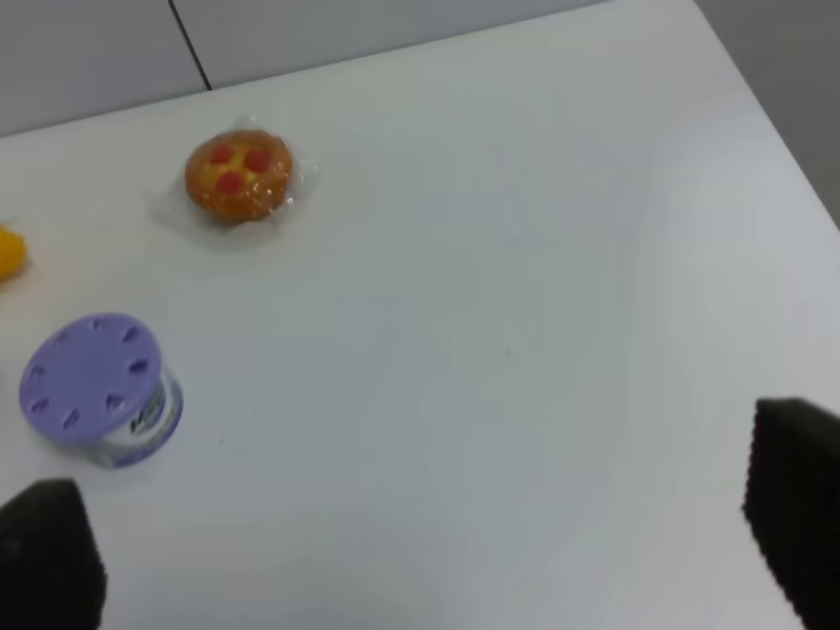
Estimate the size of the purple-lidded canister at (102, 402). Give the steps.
Physical span ≈ 8.8 cm
Opposite edges: (63, 327), (134, 462)
Span in the image = √((134 − 63)² + (462 − 327)²) = 153 px
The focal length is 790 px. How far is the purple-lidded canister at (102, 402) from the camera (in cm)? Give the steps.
Depth = focal length × physical span ÷ span in the image = 790 × 8.8 ÷ 153 = 45.4 cm
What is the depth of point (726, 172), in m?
0.544
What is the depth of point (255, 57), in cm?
65.6
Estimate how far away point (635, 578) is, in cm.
39.0
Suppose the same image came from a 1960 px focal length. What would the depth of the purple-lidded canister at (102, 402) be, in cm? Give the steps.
Depth = focal length × physical span ÷ span in the image = 1960 × 8.8 ÷ 153 = 112.7 cm
